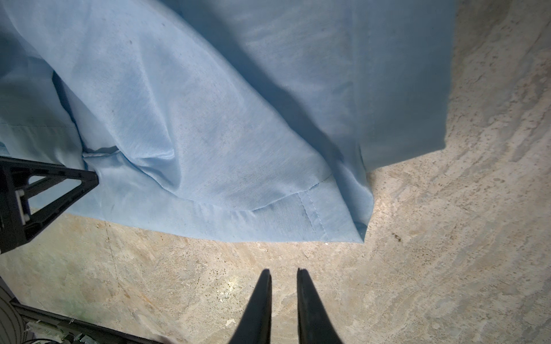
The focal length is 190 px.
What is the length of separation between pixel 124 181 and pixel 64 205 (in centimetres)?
6.4

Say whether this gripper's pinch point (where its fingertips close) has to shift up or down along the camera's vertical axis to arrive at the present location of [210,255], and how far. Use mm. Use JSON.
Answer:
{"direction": "down", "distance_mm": 40}

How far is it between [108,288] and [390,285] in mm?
415

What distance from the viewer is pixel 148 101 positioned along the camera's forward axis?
14.4cm

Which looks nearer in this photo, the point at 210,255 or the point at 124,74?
the point at 124,74

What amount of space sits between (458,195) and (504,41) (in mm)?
84

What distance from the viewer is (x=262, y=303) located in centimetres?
7.0

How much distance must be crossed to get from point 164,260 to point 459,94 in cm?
32.2

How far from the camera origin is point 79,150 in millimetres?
203

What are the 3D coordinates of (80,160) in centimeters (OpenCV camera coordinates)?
(-21.4, -0.9, 20.4)

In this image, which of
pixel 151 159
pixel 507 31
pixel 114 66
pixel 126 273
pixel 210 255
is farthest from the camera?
pixel 126 273

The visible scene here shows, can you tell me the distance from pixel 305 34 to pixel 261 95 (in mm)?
39

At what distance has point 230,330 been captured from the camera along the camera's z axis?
256 millimetres

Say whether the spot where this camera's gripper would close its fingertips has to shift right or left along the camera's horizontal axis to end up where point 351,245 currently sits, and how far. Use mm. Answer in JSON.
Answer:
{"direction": "right", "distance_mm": 58}

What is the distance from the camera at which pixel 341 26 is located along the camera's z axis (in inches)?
3.90

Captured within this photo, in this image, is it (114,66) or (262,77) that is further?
(114,66)

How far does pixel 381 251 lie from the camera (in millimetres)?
157

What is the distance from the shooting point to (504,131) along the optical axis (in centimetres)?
11.1

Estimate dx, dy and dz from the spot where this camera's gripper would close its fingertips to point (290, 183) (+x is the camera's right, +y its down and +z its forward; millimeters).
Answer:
(6, -42, 33)

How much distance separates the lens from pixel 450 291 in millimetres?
152

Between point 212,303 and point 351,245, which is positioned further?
point 212,303

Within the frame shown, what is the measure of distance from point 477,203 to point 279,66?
0.499 ft

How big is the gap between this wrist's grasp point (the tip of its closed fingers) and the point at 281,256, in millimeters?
97

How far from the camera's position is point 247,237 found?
0.507ft

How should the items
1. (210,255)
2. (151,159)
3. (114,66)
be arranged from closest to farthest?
(114,66), (151,159), (210,255)

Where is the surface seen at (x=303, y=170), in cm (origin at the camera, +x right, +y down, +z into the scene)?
(1.3, 0.0, 12.2)

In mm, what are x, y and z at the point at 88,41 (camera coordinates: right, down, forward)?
(-138, -85, 137)
